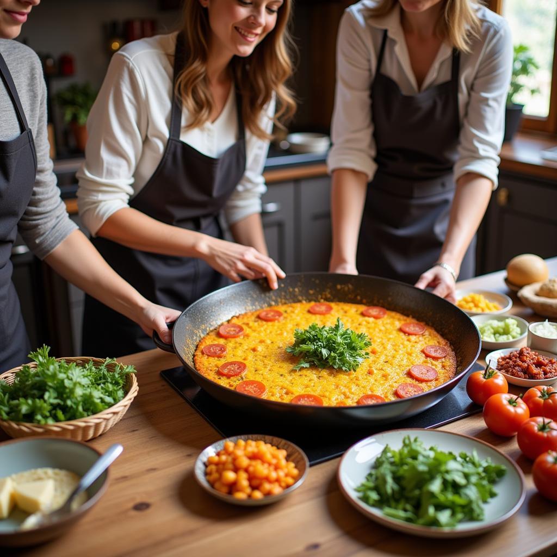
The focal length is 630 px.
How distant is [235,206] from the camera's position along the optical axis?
2.35m

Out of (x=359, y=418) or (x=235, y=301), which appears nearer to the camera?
(x=359, y=418)

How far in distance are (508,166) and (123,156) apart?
90.4 inches

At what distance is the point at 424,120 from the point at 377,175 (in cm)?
33

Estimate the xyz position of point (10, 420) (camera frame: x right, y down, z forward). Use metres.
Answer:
(-0.52, 0.28, 1.23)

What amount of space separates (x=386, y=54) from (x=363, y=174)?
435mm

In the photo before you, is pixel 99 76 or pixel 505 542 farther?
pixel 99 76

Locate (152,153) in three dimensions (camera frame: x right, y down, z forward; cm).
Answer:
(-40, -40, 202)

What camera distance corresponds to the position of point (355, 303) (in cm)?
197

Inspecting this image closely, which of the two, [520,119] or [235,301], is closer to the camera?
[235,301]

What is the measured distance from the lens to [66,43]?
12.0 ft

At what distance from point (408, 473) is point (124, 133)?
1.33 m

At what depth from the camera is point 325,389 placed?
1466 millimetres

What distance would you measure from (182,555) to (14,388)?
516 millimetres

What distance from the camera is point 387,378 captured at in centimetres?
153

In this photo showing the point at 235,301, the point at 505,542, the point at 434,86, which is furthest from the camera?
the point at 434,86

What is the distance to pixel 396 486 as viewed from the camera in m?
1.08

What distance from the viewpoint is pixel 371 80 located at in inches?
91.7

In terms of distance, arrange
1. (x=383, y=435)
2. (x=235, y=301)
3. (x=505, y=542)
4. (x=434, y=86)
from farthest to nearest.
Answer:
1. (x=434, y=86)
2. (x=235, y=301)
3. (x=383, y=435)
4. (x=505, y=542)

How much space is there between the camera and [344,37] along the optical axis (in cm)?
227

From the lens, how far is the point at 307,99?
4.53m

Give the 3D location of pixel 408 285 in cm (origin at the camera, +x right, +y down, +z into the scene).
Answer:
(38, 2, 186)

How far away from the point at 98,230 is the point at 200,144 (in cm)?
44
